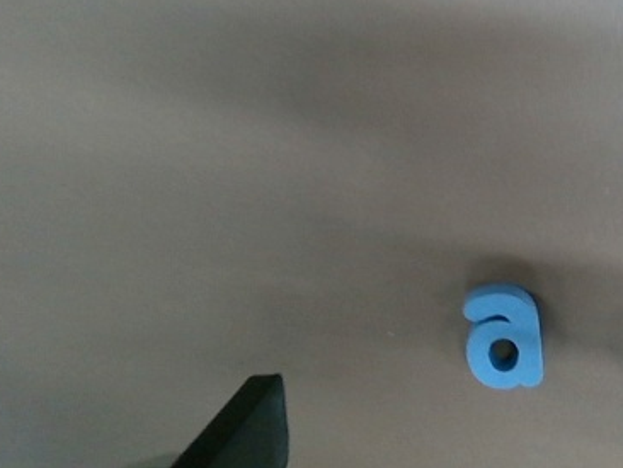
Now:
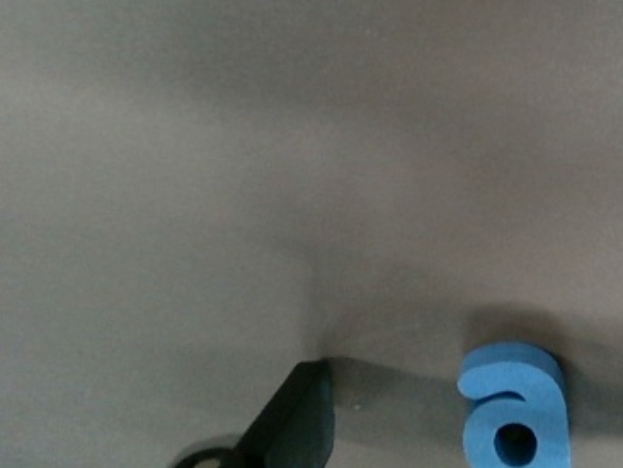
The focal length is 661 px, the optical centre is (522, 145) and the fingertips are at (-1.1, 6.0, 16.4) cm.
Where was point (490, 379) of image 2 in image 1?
[485, 306]
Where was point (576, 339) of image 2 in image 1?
[543, 279]
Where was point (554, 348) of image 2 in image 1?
[528, 286]
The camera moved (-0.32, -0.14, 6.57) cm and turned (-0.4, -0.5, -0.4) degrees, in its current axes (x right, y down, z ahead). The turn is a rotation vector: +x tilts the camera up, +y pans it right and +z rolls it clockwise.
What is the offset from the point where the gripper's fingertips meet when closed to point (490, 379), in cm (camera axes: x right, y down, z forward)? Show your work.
Match in image 1: (485, 306)
Lens distortion: small
Without the rotation = (485, 306) rotated by (0.4, 0.5, 0.4) degrees = (490, 301)
Disparity in y = 301 - 379 = -78 px
Pixels from centre = 301 - 145 = 156 px
Depth = (focal length * move down - pixels from centre * move ahead) / disparity = (661 * (-0.14) - 156 * 6.57) / (-78) = (-92.54 - 1024.92) / (-78) = -1117.46 / (-78) = 14.3 cm
Right of the camera = (x - centre x) * depth / focal length = (490 - 522) * 14.3 / 661 = -0.7 cm
Down from the camera = (y - centre y) * depth / focal length = (379 - 145) * 14.3 / 661 = 5.1 cm
From the fingertips = (right, down, depth) - fingertips = (-0.7, 5.1, 14.3) - (-1.1, 6.0, 16.4) = (0.4, -0.9, -2.1) cm
If I closed now, would that point be between the fingertips? maybe
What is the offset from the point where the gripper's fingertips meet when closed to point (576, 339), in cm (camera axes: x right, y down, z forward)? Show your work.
Match in image 1: (543, 279)
Lens distortion: small
Without the rotation = (543, 279) rotated by (0.4, 0.5, 0.4) degrees = (548, 274)
Disparity in y = 274 - 339 = -65 px
Pixels from centre = 274 - 145 = 129 px
Depth = (focal length * move down - pixels from centre * move ahead) / disparity = (661 * (-0.14) - 129 * 6.57) / (-65) = (-92.54 - 847.53) / (-65) = -940.07 / (-65) = 14.5 cm
Right of the camera = (x - centre x) * depth / focal length = (576 - 522) * 14.5 / 661 = 1.2 cm
Down from the camera = (y - centre y) * depth / focal length = (339 - 145) * 14.5 / 661 = 4.3 cm
From the fingertips = (right, down, depth) - fingertips = (1.2, 4.3, 14.5) - (-1.1, 6.0, 16.4) = (2.3, -1.7, -1.9) cm
If I closed now, would that point be between the fingertips? no
